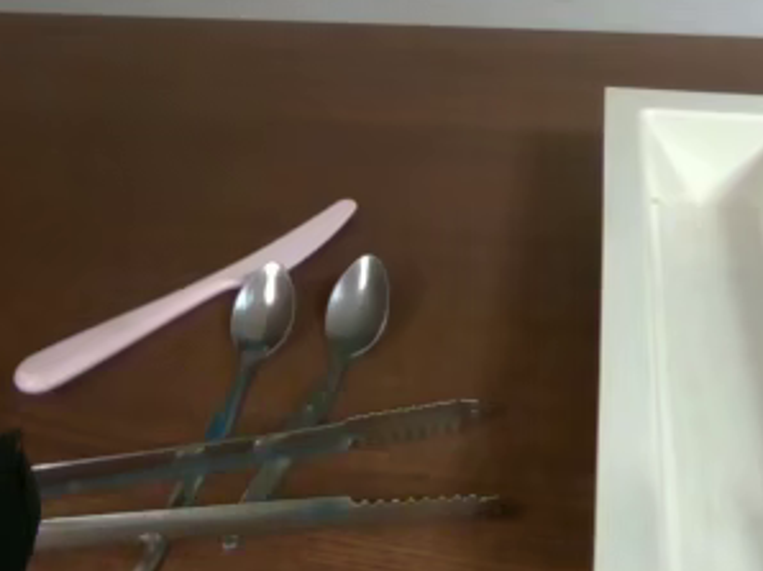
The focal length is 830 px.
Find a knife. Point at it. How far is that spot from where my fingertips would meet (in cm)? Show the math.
Where the fingertips would meet: at (425, 473), depth ≈ 9.5 cm
Knife: at (57, 364), depth ≈ 34.5 cm
Forward = object depth - fingertip depth = 34.5 - 9.5 = 25.0 cm
Right of the fingertips ≈ -15.6 cm
Down from the fingertips ≈ 4.4 cm
Total distance = √(forward² + right² + down²) = √(25.0² + (-15.6)² + 4.4²) = 29.8 cm
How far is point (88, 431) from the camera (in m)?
0.32
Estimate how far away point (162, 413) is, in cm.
32.1
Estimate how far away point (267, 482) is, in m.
0.29
